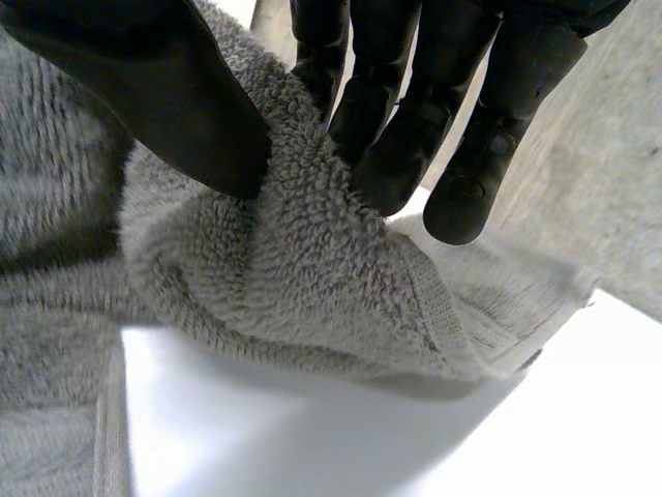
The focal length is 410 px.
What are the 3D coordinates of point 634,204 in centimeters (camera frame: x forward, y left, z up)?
(43.1, -32.8, 4.3)

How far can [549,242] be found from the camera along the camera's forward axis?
48.9 centimetres

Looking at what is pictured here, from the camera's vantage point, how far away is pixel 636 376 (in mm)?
317

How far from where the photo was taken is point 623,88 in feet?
1.39

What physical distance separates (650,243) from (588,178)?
92 millimetres

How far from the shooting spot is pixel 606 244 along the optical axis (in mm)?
452

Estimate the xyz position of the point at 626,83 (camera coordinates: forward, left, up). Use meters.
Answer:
(0.422, -0.313, 0.169)

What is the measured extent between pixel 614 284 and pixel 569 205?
100mm

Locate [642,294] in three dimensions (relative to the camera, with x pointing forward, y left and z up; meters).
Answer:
(0.436, -0.341, -0.054)

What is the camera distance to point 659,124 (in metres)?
0.41

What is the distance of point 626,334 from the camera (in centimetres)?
37.4

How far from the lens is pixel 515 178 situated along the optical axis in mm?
506

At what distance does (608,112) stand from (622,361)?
0.27 m

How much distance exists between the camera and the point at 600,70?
435mm

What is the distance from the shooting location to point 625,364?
32.6 cm
